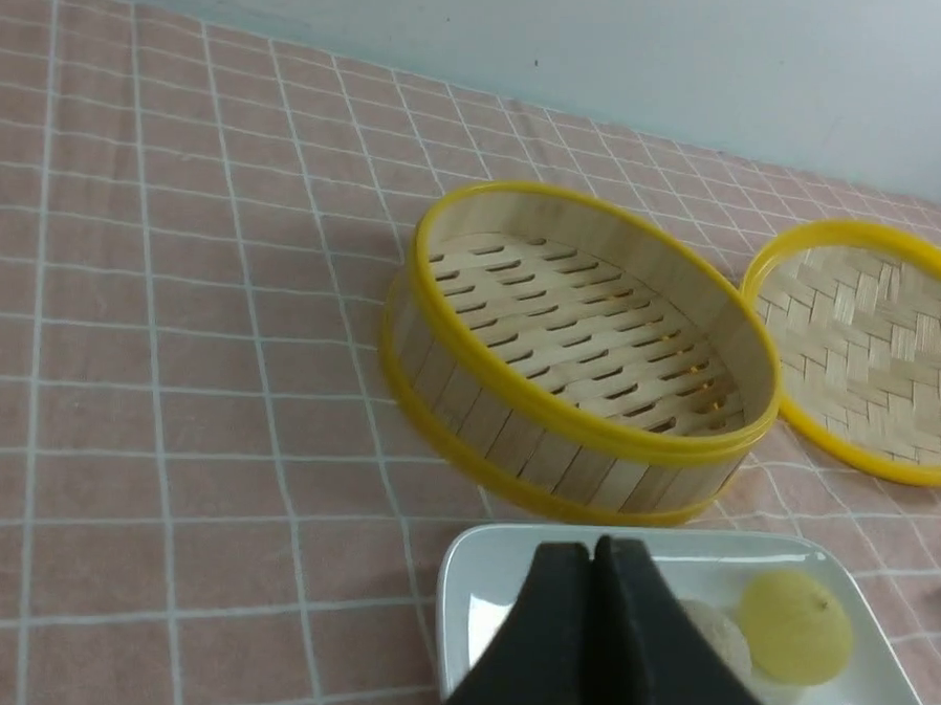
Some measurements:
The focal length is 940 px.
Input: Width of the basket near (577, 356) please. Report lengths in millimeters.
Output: About 195 mm
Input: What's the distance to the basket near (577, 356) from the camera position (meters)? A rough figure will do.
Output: About 0.54 m
